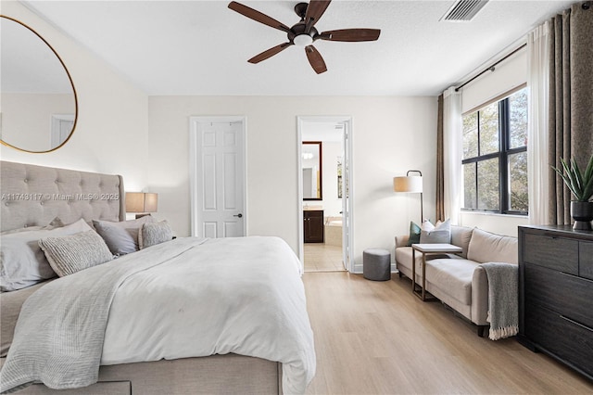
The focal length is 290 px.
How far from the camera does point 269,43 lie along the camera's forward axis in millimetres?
2908

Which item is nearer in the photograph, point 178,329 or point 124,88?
point 178,329

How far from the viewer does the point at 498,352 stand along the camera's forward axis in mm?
2145

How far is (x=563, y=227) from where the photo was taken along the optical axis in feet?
6.97

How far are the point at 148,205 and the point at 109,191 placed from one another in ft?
1.70

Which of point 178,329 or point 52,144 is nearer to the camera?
point 178,329

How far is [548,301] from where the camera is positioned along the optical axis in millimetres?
2035

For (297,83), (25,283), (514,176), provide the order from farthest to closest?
(297,83) → (514,176) → (25,283)

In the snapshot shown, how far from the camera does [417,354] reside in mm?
2121

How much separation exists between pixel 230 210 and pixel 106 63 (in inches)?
93.5

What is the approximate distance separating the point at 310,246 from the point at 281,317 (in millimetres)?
5535

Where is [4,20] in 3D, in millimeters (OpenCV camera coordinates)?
(-2135, -1289, 2139)

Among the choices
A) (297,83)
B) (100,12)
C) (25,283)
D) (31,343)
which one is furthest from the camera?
(297,83)

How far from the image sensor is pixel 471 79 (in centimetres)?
378

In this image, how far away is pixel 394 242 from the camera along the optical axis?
4.50 m

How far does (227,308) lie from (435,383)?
4.57ft

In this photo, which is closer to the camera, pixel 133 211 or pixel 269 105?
pixel 133 211

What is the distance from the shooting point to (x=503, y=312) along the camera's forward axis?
227 centimetres

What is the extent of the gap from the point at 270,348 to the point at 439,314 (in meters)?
2.22

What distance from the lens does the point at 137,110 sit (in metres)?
4.03

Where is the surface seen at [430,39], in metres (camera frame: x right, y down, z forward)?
(1.30, -1.53, 2.84)

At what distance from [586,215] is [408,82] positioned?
265 cm

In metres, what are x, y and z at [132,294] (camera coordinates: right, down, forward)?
(-0.78, 0.46, 1.40)
